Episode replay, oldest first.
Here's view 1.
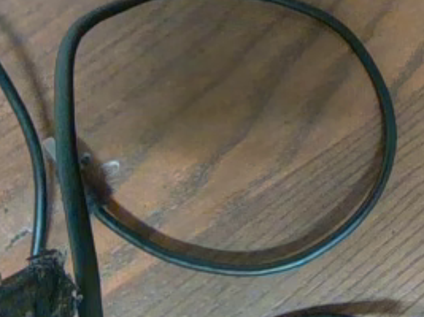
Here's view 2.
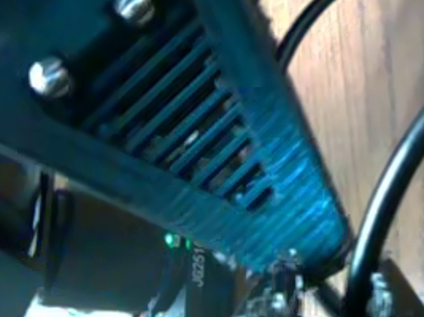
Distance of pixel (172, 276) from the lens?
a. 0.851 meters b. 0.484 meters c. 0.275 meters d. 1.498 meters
c. 0.275 meters
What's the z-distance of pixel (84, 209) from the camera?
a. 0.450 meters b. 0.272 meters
b. 0.272 meters
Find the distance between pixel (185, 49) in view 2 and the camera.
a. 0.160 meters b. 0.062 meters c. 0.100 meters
c. 0.100 meters
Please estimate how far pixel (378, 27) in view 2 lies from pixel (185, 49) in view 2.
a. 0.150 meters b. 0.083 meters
a. 0.150 meters
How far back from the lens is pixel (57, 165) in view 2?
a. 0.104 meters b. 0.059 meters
a. 0.104 meters
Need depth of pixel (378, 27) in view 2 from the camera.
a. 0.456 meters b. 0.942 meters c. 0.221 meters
c. 0.221 meters
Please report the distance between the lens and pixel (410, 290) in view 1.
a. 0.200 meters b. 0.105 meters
a. 0.200 meters
